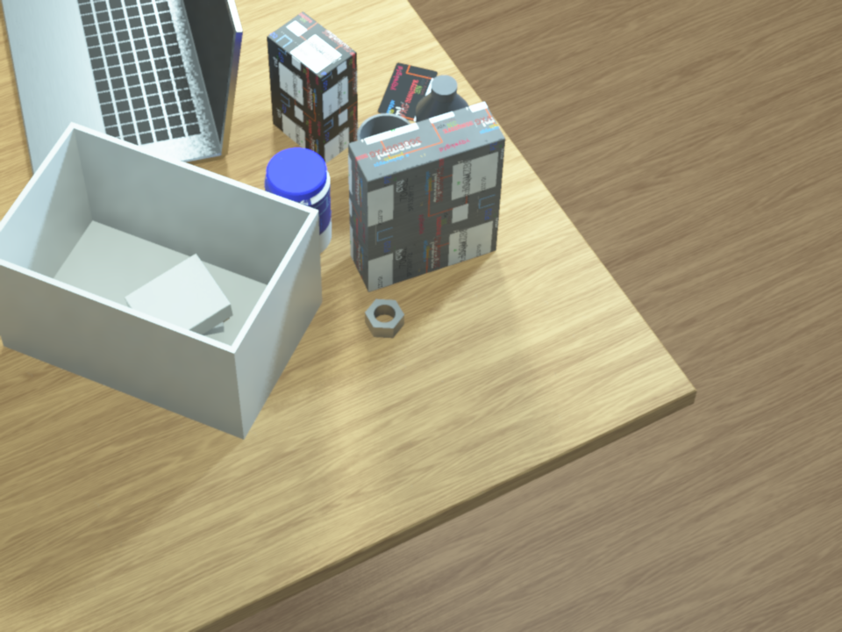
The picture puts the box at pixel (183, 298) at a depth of 205 centimeters.
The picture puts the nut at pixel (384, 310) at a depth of 216 centimeters.
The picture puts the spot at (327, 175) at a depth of 215 centimeters.
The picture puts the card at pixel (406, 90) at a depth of 236 centimeters.
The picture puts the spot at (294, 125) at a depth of 228 centimeters.
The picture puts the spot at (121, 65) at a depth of 236 centimeters.
